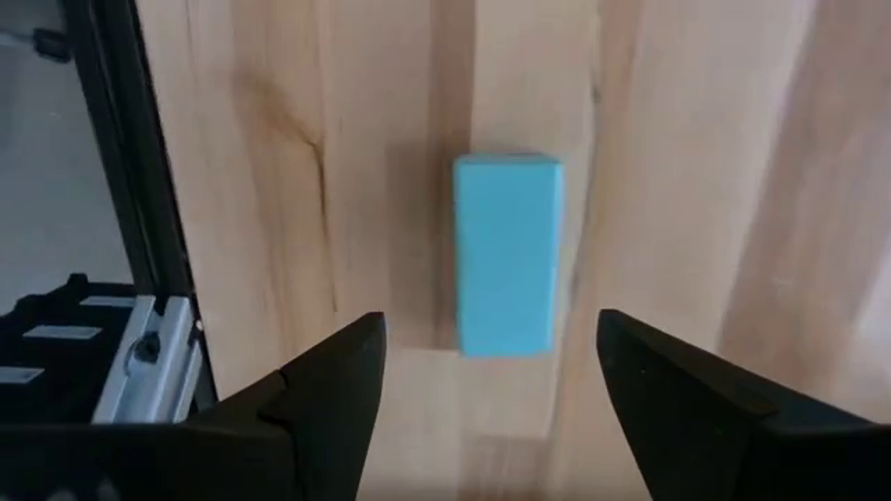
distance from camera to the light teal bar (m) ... 0.134
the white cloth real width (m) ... not in the image
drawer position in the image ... no drawer in view
